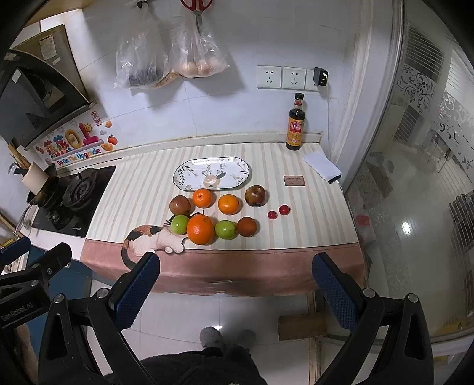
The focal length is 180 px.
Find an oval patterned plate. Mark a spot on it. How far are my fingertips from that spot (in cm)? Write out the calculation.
Where the fingertips would meet: at (237, 251), depth: about 12.9 cm
Oval patterned plate: at (227, 173), depth: about 65.7 cm
Ahead = object depth - fingertip depth = 65.7 - 12.9 = 52.8 cm
Right of the fingertips: about -3.0 cm
Down from the fingertips: about -13.8 cm
Distance = sqrt(ahead^2 + right^2 + down^2) = sqrt(52.8^2 + (-3.0)^2 + (-13.8)^2) = 54.7 cm
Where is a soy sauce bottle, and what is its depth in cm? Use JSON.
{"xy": [296, 114], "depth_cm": 59.1}
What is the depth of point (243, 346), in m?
0.881
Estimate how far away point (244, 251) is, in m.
0.489
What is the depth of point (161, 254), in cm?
49.7
